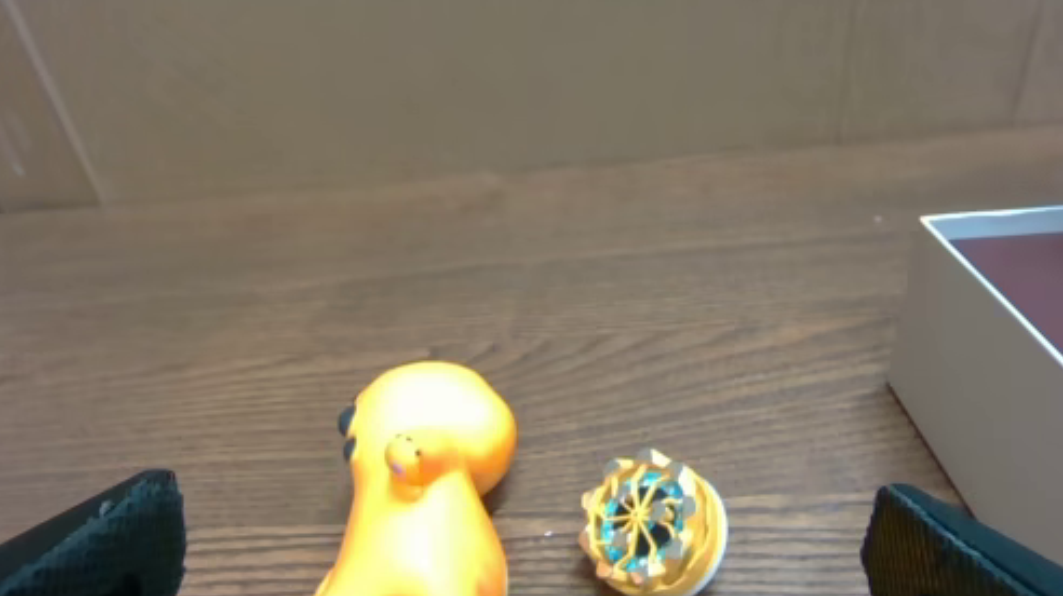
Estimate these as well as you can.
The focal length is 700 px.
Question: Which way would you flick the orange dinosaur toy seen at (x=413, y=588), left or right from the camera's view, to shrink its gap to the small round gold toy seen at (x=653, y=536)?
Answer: right

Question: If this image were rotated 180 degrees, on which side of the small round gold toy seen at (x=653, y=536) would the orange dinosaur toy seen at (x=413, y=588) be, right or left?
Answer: right

